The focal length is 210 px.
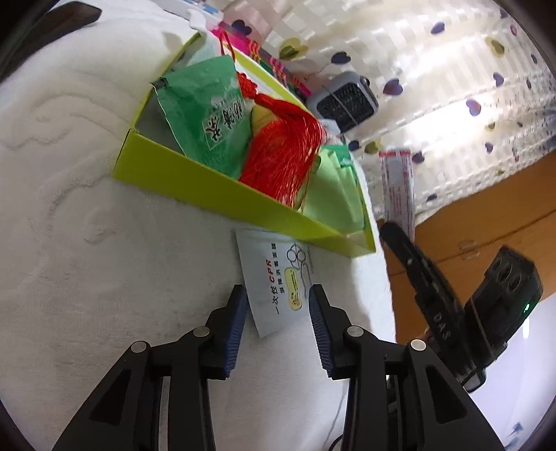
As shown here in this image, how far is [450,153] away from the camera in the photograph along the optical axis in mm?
621

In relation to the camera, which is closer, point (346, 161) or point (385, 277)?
point (346, 161)

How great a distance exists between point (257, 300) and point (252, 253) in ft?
0.10

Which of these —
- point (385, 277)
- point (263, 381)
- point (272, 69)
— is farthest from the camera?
point (385, 277)

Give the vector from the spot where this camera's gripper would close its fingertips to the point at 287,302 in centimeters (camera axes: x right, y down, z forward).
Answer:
(0.8, 1.5, 2.4)

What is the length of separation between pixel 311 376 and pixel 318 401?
0.098 feet

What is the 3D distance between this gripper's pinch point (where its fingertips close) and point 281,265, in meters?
0.03

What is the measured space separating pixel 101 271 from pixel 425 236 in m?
1.16

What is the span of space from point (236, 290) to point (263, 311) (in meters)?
0.03

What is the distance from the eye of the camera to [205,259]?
114mm

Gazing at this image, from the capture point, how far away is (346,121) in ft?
1.24

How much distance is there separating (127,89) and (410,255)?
0.24 meters

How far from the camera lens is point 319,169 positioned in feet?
0.59

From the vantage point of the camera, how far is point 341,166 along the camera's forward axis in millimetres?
217

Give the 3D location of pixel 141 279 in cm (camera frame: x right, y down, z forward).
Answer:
(-6.2, 2.0, 8.3)

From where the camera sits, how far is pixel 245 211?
0.406 ft

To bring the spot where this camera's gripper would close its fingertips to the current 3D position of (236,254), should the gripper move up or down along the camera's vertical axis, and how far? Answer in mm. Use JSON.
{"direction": "up", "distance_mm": 23}

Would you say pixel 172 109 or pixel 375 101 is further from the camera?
pixel 375 101

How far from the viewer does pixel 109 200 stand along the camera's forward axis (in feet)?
0.26

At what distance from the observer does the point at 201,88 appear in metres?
0.09

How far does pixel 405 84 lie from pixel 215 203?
613mm

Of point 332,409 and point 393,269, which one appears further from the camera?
point 393,269

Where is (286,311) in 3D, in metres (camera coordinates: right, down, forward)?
(0.007, 0.055, 0.151)

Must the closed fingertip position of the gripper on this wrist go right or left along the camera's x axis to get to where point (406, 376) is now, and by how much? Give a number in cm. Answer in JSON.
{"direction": "right", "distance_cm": 4.9}

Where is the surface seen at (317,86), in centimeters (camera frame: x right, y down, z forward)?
(10.0, -37.3, 43.5)

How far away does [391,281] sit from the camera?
963 millimetres

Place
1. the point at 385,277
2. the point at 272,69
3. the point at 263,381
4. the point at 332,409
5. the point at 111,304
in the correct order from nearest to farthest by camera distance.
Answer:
the point at 111,304 < the point at 263,381 < the point at 332,409 < the point at 272,69 < the point at 385,277
